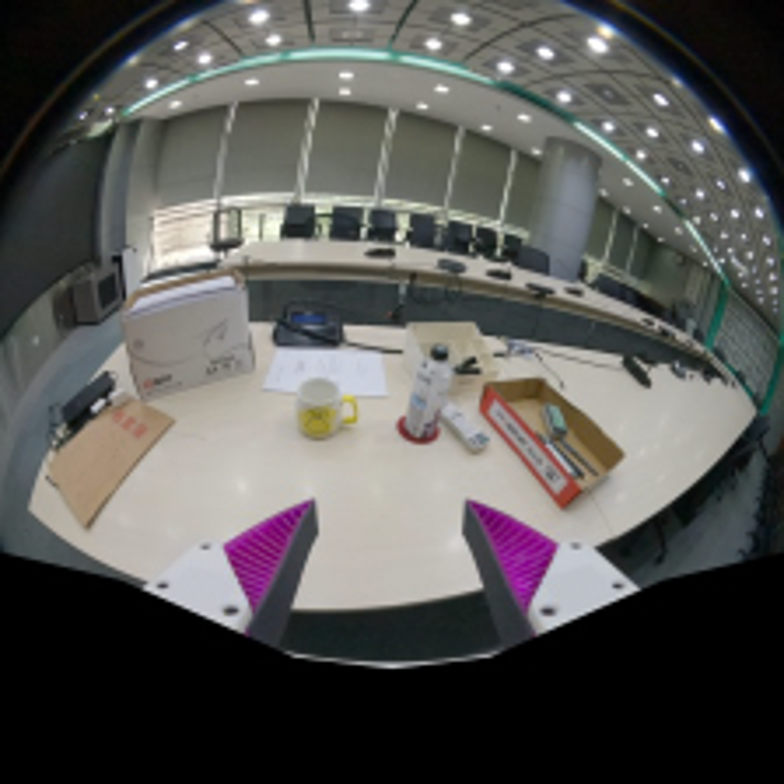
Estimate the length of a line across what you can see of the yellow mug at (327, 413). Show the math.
True size ≈ 10.9 cm
Opposite edges: (327, 379), (327, 435)
Size in the image = 435 − 379 = 56 px
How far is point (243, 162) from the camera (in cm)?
337.8
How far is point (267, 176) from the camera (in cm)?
370.7
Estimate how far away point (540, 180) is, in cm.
359.7
